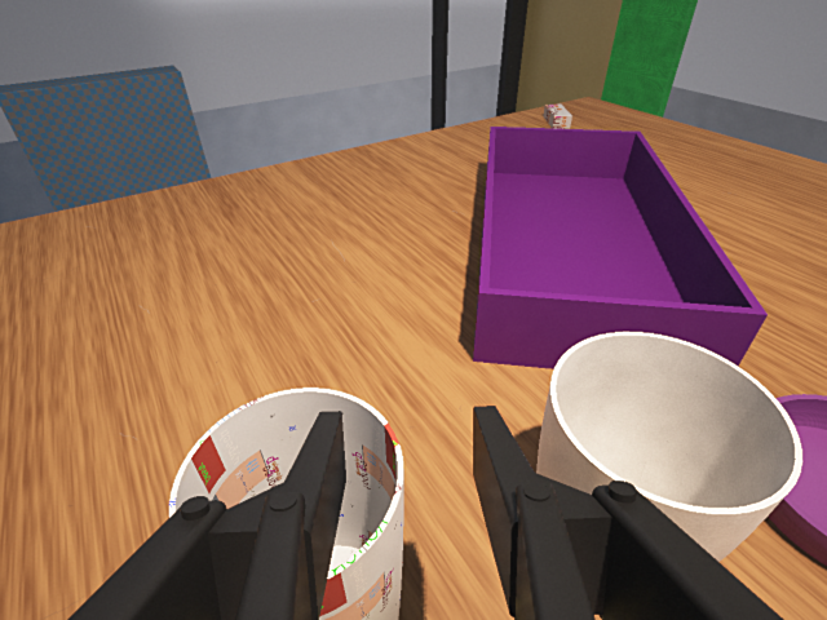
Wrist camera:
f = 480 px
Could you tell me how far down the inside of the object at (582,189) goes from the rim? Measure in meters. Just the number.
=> 0.050
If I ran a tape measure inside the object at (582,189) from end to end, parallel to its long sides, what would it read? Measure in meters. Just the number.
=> 0.298
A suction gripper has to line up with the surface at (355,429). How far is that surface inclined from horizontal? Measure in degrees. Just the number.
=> 89
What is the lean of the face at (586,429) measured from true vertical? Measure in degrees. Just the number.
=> 7
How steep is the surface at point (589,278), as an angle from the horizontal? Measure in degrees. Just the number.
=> 0
